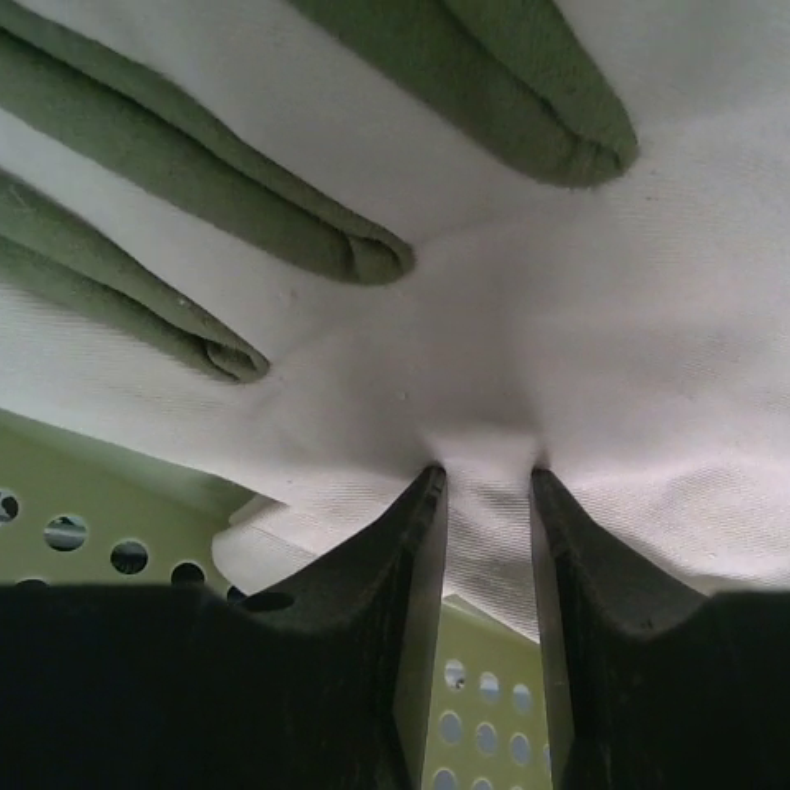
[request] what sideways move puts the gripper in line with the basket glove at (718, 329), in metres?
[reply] Right 0.036 meters.
